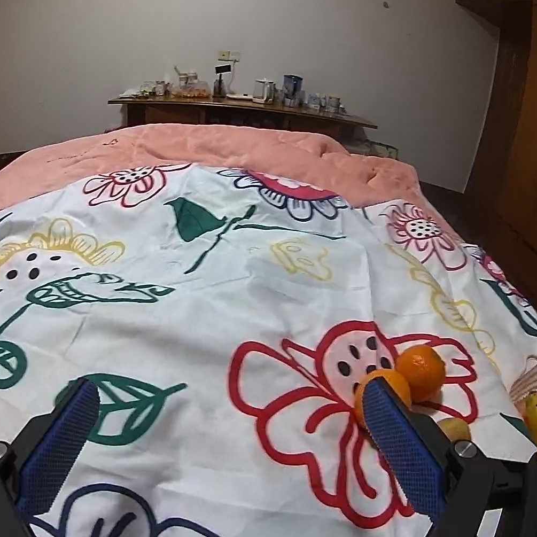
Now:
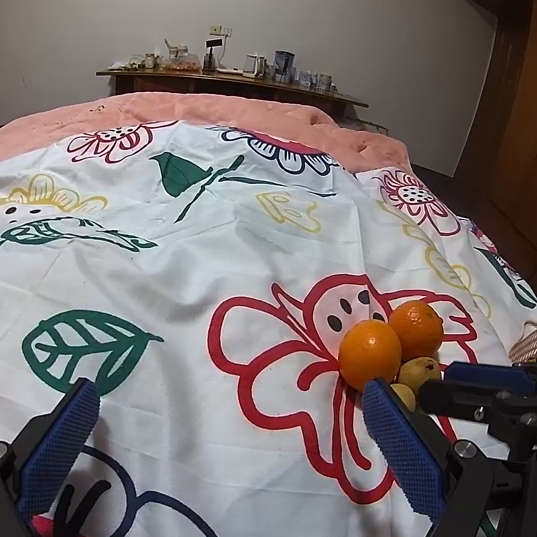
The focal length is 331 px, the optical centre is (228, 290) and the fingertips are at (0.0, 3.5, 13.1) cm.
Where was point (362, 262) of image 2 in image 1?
[370, 307]
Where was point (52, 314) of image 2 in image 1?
[80, 375]
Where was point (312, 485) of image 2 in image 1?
[319, 512]
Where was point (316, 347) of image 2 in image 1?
[326, 391]
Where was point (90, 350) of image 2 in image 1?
[115, 408]
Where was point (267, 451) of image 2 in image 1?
[279, 482]
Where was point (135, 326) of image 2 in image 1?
[155, 386]
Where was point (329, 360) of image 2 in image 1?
[339, 403]
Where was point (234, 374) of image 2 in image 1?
[250, 415]
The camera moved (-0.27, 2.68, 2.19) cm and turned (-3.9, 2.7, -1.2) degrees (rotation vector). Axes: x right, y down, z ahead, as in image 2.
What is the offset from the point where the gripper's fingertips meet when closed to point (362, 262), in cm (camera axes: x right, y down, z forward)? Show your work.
Match in image 1: (370, 307)
Lens distortion: too large to triangulate
Depth by eye ≈ 25.2 cm
Right of the camera ≈ 10.9 cm
Down from the camera ≈ -2.3 cm
From the fingertips = (right, down, depth) - fingertips = (10.9, -2.3, 25.2) - (0.0, 3.5, 13.1) = (10.9, -5.8, 12.1) cm
Between the fingers? no
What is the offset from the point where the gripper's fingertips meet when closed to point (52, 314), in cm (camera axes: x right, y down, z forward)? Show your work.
Match in image 1: (80, 375)
Lens distortion: too large to triangulate
Depth by eye ≈ 14.6 cm
Right of the camera ≈ -8.6 cm
Down from the camera ≈ 1.2 cm
From the fingertips = (right, down, depth) - fingertips = (-8.6, 1.2, 14.6) - (0.0, 3.5, 13.1) = (-8.6, -2.3, 1.5) cm
Between the fingers? no
